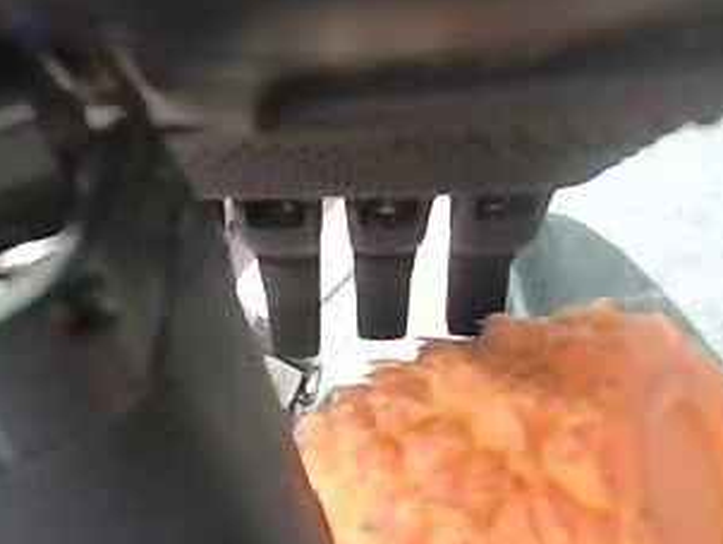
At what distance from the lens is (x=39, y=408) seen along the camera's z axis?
4.5 centimetres

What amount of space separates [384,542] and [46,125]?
90 mm

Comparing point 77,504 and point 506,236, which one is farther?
point 506,236

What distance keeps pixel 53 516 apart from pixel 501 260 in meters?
0.102

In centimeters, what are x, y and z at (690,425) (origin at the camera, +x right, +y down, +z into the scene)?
(5.5, 2.6, 12.2)

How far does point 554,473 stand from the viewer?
10.8 cm

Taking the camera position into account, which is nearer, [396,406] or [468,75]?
[468,75]

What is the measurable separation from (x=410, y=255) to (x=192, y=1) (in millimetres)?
94

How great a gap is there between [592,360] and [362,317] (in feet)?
0.161

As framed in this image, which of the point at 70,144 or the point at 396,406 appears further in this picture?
the point at 396,406

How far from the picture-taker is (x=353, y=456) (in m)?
0.128

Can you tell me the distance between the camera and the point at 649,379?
0.389 feet

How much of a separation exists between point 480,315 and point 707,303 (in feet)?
0.233

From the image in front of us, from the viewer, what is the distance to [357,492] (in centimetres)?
12.4

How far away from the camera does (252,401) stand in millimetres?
60

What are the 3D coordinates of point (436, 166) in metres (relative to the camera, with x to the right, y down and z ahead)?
(0.007, -0.010, 0.077)

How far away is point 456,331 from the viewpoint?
0.159 meters

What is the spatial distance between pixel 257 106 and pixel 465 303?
0.323ft

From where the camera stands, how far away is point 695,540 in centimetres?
11.3

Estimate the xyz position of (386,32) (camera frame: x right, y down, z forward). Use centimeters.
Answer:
(0.1, -1.5, 5.1)

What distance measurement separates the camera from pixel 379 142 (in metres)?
0.069
